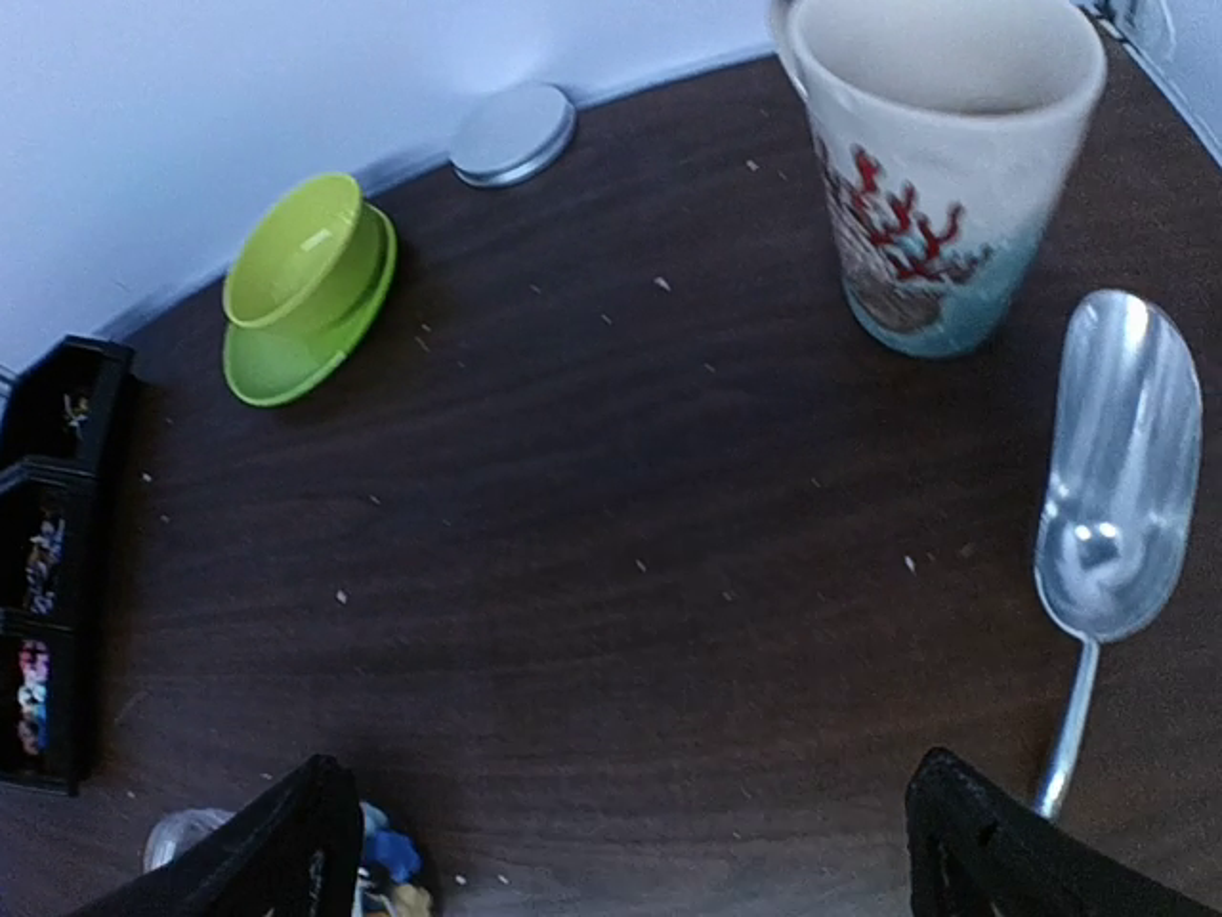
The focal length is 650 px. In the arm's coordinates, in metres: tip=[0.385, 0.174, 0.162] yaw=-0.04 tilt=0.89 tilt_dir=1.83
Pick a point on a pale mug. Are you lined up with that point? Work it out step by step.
Pale mug: at (946, 172)
Where the gripper would land, going straight down: (765, 753)
Offset right in the image ≈ 0.082 m
Offset up in the image ≈ 0.136 m
Image right, in the arm's axes = (cos(yaw), sin(yaw)) = (cos(-0.04), sin(-0.04)) = (0.999, -0.040)
Image up, in the arm's axes = (-sin(yaw), cos(yaw)) = (0.040, 0.999)
Move = offset right * image right + offset up * image up = 0.082 * (0.999, -0.040) + 0.136 * (0.040, 0.999) = (0.087, 0.133) m
New position = tip + move = (0.385, 0.174) + (0.087, 0.133) = (0.472, 0.307) m
Distance to move = sqrt(0.087^2 + 0.133^2) = 0.159 m
Lined up (within 0.02 m)? 0.159 >= 0.02, so no
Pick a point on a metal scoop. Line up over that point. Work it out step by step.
Metal scoop: at (1112, 497)
Where the gripper would land, going straight down: (765, 753)
Offset right in the image ≈ 0.130 m
Offset up in the image ≈ 0.066 m
Image right, in the arm's axes = (cos(yaw), sin(yaw)) = (cos(-0.04), sin(-0.04)) = (0.999, -0.040)
Image up, in the arm's axes = (-sin(yaw), cos(yaw)) = (0.040, 0.999)
Move = offset right * image right + offset up * image up = 0.130 * (0.999, -0.040) + 0.066 * (0.040, 0.999) = (0.133, 0.061) m
New position = tip + move = (0.385, 0.174) + (0.133, 0.061) = (0.518, 0.235) m
Distance to move = sqrt(0.133^2 + 0.061^2) = 0.146 m
Lined up before moving (within 0.02 m)? 0.146 >= 0.02, so no
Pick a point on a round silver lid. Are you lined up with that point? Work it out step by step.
Round silver lid: at (512, 134)
Where the gripper would land, going straight down: (765, 753)
Offset right in the image ≈ -0.114 m
Offset up in the image ≈ 0.348 m
Image right, in the arm's axes = (cos(yaw), sin(yaw)) = (cos(-0.04), sin(-0.04)) = (0.999, -0.040)
Image up, in the arm's axes = (-sin(yaw), cos(yaw)) = (0.040, 0.999)
Move = offset right * image right + offset up * image up = -0.114 * (0.999, -0.040) + 0.348 * (0.040, 0.999) = (-0.100, 0.352) m
New position = tip + move = (0.385, 0.174) + (-0.100, 0.352) = (0.285, 0.526) m
Distance to move = sqrt((-0.100)^2 + 0.352^2) = 0.366 m
Lined up (within 0.02 m)? 0.366 >= 0.02, so no
